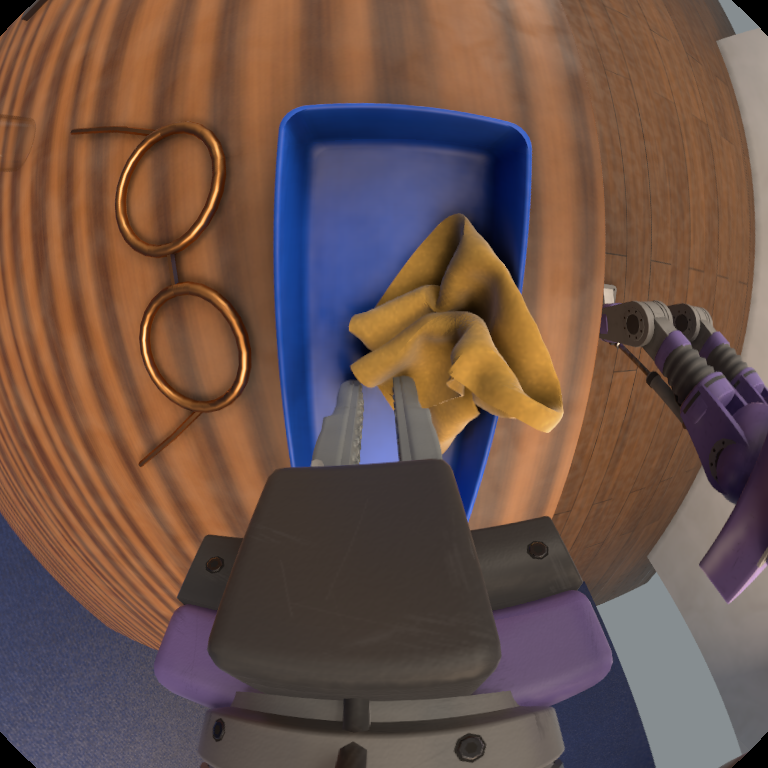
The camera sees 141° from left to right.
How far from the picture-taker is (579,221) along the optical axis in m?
0.137

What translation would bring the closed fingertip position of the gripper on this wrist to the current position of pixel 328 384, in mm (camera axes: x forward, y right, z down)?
(5, -28, -4)

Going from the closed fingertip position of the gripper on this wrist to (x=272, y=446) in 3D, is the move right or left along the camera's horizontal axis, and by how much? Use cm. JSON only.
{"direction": "left", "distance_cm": 7.0}

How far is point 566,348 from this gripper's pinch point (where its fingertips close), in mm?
119

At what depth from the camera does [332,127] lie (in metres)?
0.103

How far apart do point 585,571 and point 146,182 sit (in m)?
2.621

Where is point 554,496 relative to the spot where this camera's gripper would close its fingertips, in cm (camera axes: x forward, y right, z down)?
(5.4, 14.5, 8.9)

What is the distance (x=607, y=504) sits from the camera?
1307mm

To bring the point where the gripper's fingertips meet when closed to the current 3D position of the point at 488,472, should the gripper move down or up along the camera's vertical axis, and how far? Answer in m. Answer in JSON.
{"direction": "down", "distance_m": 0.058}

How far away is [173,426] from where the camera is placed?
18.9 centimetres

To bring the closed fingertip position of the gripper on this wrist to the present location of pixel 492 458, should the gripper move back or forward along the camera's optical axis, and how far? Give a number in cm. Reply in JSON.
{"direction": "forward", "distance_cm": 3.3}

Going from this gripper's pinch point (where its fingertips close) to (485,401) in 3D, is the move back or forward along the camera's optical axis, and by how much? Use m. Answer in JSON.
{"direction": "back", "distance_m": 0.052}

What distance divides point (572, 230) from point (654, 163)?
126.5 cm

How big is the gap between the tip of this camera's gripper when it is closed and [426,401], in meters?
0.027

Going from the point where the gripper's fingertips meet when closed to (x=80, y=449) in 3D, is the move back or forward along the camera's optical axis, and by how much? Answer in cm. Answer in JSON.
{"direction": "forward", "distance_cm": 3.3}

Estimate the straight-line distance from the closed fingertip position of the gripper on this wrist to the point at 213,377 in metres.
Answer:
0.103

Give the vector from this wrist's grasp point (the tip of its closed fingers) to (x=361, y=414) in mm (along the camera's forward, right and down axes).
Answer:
(-14, -8, 11)

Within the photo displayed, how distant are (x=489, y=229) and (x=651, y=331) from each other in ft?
1.894

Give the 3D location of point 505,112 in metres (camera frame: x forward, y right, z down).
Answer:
(0.113, 0.065, -0.145)

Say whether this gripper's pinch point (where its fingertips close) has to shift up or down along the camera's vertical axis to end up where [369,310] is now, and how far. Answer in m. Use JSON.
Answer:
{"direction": "up", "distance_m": 0.040}
